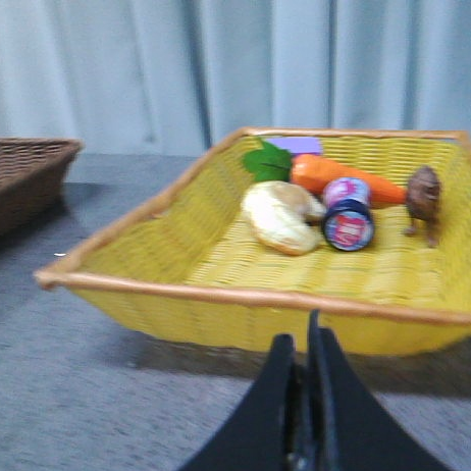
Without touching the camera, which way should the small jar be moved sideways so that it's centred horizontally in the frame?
Left
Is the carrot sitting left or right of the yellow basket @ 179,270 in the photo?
Right
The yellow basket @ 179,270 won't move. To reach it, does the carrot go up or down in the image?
Down
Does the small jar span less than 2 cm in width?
No
